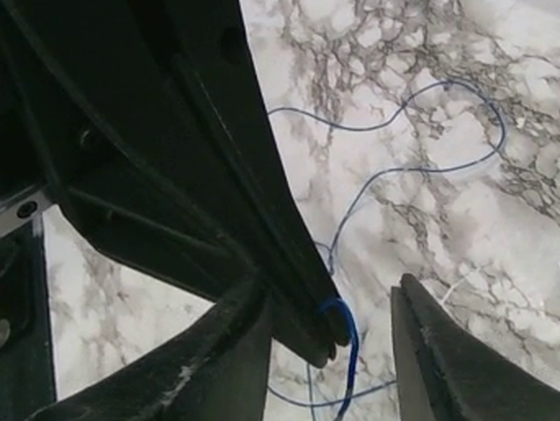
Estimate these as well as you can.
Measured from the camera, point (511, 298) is 345 mm away.
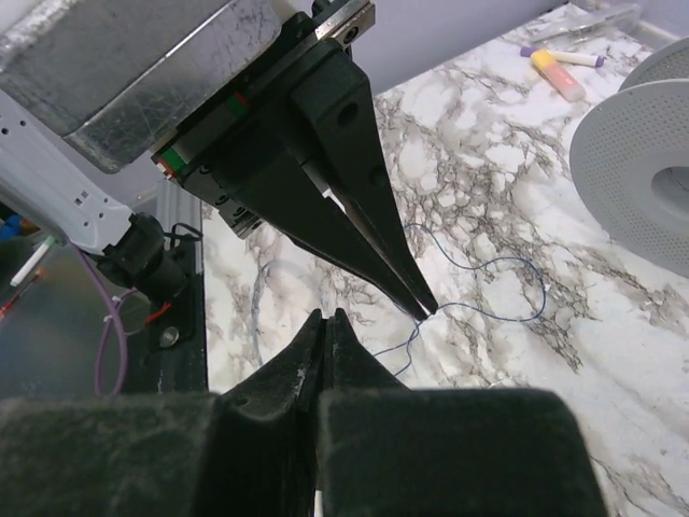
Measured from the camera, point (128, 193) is 820 mm away.
